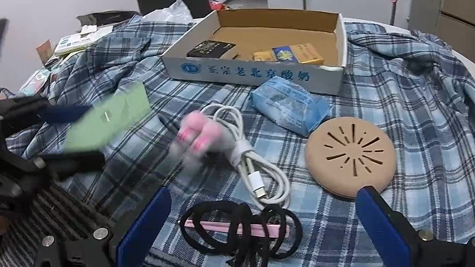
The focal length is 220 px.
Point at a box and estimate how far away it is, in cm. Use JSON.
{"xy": [255, 29], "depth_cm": 39.2}
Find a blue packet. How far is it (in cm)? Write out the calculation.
Position in the image: (297, 111)
Edge pixels: (279, 125), (298, 85)
Size in pixels = sqrt((298 - 279)^2 + (125 - 85)^2) = 44 px
Real size ≈ 4.4 cm
Depth = focal length * real size / size in pixels = 220 * 4.4 / 44 = 22.0 cm
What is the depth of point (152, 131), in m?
0.235
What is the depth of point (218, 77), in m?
0.278
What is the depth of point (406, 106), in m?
0.227
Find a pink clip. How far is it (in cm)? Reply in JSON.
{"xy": [257, 231], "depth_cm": 13.4}
